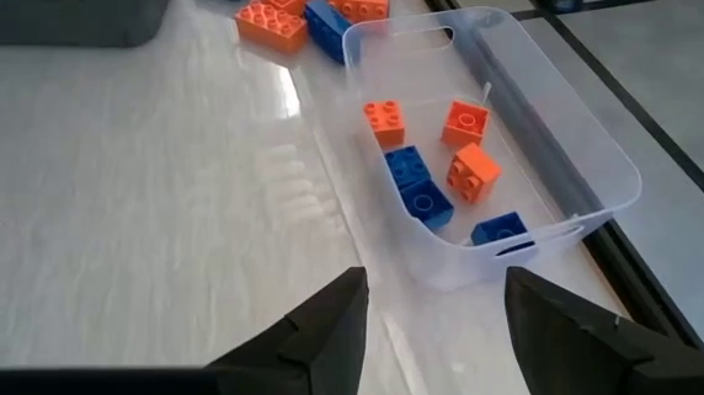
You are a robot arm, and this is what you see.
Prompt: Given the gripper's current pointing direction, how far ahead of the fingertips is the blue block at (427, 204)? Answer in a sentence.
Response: The forward distance from the fingertips along the tool axis to the blue block at (427, 204) is 17.3 cm.

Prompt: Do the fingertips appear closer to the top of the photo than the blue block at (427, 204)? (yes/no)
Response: No.

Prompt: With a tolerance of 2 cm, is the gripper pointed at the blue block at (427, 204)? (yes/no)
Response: No.

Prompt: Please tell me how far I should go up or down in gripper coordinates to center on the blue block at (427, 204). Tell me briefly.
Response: You'd move 3.2 cm down.

